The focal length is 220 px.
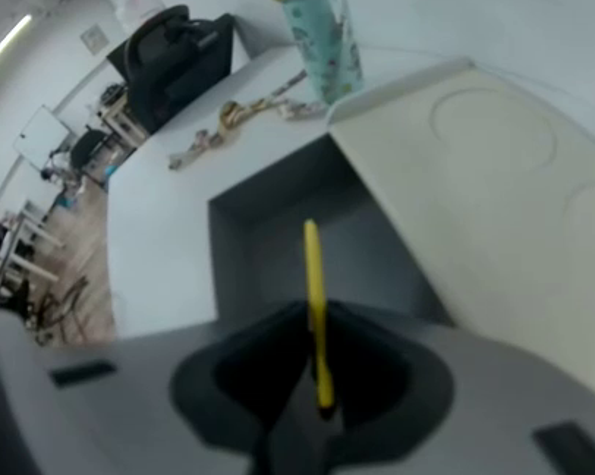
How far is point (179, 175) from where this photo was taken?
33.8 cm

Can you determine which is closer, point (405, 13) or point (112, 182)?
point (405, 13)

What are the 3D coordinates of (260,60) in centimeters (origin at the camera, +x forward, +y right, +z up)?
(49.8, -11.6, 49.4)

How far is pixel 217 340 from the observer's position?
7.6 cm

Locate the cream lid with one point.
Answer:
[531,208]

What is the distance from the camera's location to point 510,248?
0.234 feet

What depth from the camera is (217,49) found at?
0.551 metres

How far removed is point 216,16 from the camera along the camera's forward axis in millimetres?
591

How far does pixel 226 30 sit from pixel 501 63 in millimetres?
797

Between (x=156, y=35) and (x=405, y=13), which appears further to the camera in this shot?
(x=156, y=35)

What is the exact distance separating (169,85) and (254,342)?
0.665m

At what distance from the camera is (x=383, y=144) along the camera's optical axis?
120 millimetres

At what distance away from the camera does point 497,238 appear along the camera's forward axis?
0.247 ft

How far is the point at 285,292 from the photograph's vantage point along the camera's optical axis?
0.179 meters

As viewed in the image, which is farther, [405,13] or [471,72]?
[405,13]

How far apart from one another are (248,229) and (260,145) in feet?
0.458

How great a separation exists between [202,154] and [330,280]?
0.993ft

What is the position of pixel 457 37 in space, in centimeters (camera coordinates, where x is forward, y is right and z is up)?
(19.3, 24.1, 28.9)
